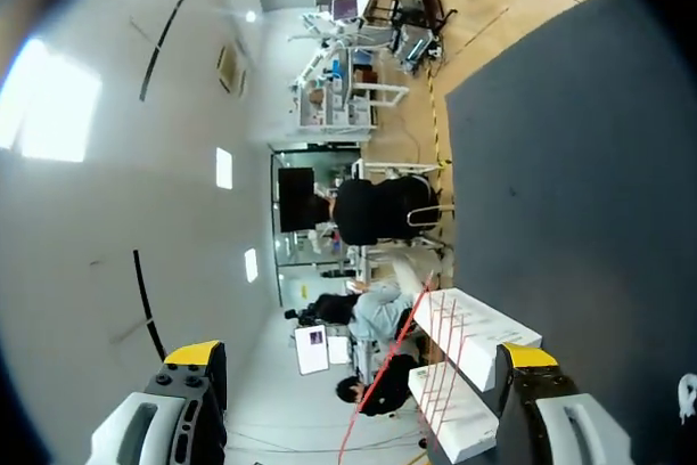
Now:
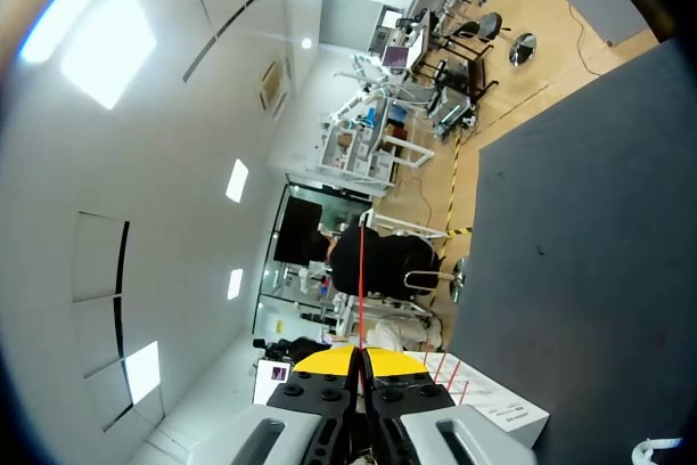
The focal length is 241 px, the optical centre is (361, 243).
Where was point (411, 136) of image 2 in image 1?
[382, 76]
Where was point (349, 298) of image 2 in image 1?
[361, 248]
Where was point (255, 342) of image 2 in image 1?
[286, 314]
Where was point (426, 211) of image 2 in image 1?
[414, 146]
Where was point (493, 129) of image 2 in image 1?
[461, 57]
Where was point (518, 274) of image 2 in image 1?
[498, 212]
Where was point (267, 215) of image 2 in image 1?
[262, 188]
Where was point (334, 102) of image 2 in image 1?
[295, 64]
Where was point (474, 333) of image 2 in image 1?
[471, 267]
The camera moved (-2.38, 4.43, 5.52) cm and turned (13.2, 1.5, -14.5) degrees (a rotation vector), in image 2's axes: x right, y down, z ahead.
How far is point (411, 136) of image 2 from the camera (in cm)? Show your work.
In image 1: (382, 76)
Lens distortion: too large to triangulate
Depth by eye ~ 392.7 cm
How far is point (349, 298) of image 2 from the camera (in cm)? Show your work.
In image 1: (361, 248)
Lens distortion: small
With the camera's turn undone = (361, 248) rotated by (-13.2, -1.5, 14.5) degrees = (346, 303)
Disparity in y = 303 - 298 = 5 px, too small to triangulate
Depth by eye ~ 188.9 cm
